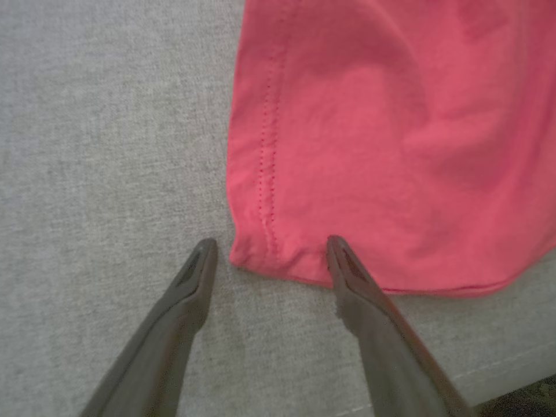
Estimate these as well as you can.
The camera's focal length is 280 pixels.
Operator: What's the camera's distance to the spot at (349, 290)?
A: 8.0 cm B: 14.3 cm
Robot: A
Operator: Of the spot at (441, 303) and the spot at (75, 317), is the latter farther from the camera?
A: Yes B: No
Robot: B
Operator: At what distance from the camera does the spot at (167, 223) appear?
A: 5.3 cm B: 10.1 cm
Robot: B
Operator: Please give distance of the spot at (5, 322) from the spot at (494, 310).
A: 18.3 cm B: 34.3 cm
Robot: A
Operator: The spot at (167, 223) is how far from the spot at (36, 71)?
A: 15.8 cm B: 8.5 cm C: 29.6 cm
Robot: B
